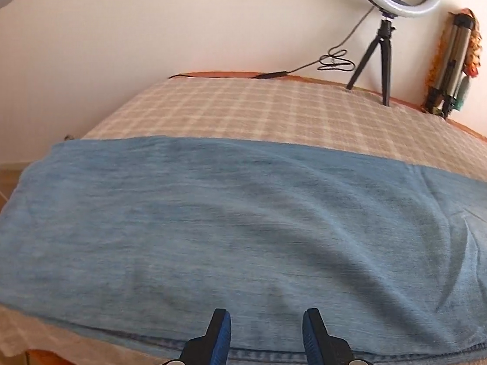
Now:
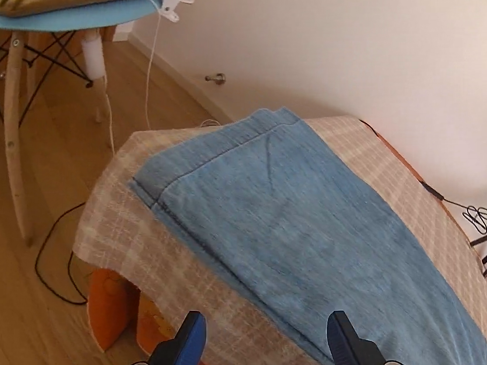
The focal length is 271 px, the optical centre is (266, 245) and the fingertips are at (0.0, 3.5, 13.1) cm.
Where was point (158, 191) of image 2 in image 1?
out of view
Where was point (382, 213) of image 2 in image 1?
[145, 150]
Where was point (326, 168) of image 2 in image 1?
[75, 165]
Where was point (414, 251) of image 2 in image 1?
[198, 151]
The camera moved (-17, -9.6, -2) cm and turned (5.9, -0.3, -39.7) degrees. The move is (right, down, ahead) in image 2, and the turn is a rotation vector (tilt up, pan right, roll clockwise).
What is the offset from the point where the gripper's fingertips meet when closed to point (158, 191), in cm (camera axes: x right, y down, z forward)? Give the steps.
In image 1: out of view, so can't triangulate
Estimated depth: about 17.5 cm
Right of the camera: about -7.5 cm
Down from the camera: about -3.8 cm
Offset = (right, down, depth) - fingertips = (-7.5, -3.8, 17.5) - (0.0, 3.5, 13.1) = (-7.5, -7.3, 4.4) cm
Is that point where the fingertips would close? no
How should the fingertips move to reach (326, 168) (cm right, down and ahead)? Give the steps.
In image 1: (75, 165)
Lens distortion: too large to triangulate
Estimated depth: about 26.7 cm
Right of the camera: about 6.2 cm
Down from the camera: about -8.0 cm
Offset = (right, down, depth) - fingertips = (6.2, -8.0, 26.7) - (0.0, 3.5, 13.1) = (6.2, -11.5, 13.6) cm
Is that point where the fingertips would close? no
